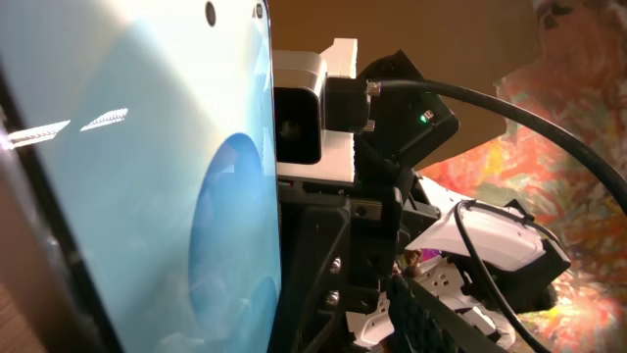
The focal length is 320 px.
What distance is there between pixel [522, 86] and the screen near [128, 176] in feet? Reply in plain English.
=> 8.9 feet or so.
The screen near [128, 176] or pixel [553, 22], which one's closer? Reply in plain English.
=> Should be the screen near [128, 176].
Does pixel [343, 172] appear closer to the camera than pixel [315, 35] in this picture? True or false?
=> True.
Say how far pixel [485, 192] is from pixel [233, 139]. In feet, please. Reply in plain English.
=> That's roughly 9.0 feet.
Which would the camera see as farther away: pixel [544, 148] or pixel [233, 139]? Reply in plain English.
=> The more distant is pixel [544, 148].
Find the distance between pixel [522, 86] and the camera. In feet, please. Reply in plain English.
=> Looks like 7.3 feet.
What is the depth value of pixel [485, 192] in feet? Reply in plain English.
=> About 8.1 feet from the camera.
